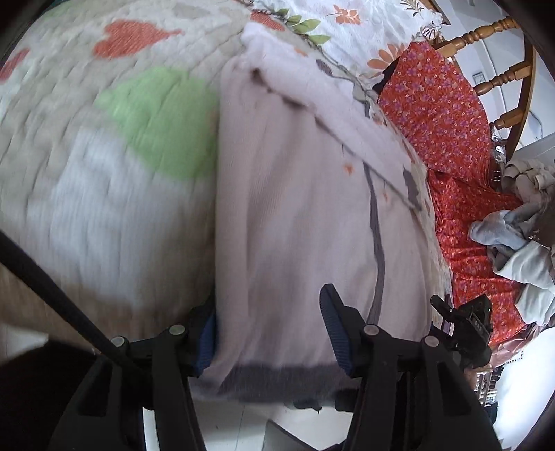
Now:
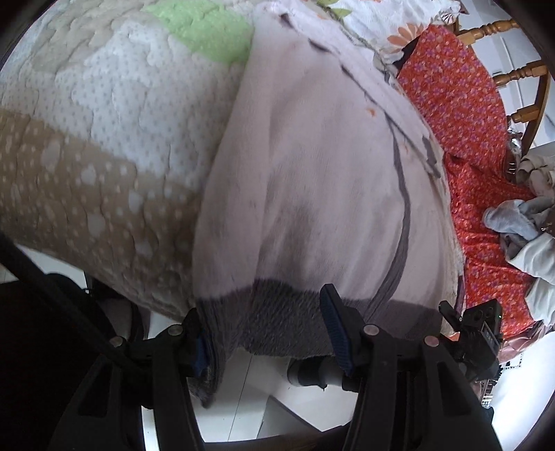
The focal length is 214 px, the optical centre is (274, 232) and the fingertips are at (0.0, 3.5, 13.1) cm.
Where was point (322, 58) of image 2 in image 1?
[297, 118]
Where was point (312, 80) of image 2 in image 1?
[286, 152]
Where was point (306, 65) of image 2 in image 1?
[278, 139]
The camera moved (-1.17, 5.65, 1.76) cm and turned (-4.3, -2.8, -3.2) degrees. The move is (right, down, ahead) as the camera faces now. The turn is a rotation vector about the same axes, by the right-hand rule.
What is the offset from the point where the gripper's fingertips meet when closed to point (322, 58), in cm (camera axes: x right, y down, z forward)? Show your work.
In image 1: (297, 118)
Lens distortion: too large to triangulate
Estimated depth ~ 17.4 cm
Right of the camera ~ 5.3 cm
Down from the camera ~ -19.3 cm
Offset = (right, down, depth) - fingertips = (5.3, -19.3, 17.4) - (0.0, 3.5, 13.1) = (5.3, -22.8, 4.3) cm
Would the fingertips close on that exact spot? no
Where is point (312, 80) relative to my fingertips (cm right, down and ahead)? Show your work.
In image 1: (286, 152)
Lens distortion: too large to triangulate
Estimated depth ~ 14.2 cm
Right of the camera ~ 3.1 cm
Down from the camera ~ -12.6 cm
Offset = (right, down, depth) - fingertips = (3.1, -12.6, 14.2) - (0.0, 3.5, 13.1) = (3.1, -16.1, 1.1) cm
Would the fingertips close on that exact spot? no
